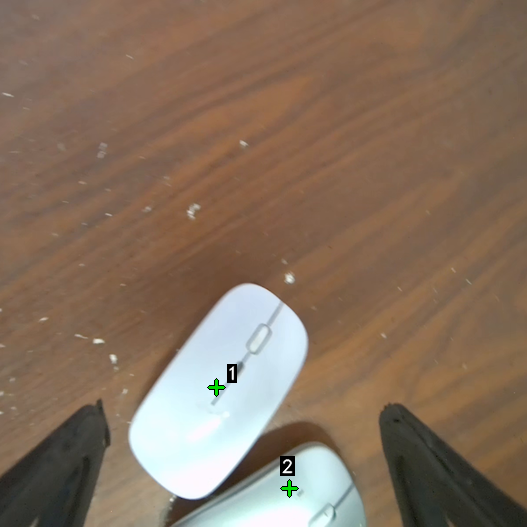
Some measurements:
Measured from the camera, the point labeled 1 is 15.4 cm away.
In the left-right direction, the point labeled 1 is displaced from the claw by 1.2 cm to the left.
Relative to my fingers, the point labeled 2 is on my right.
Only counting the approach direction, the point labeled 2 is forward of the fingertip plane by 2.3 cm.
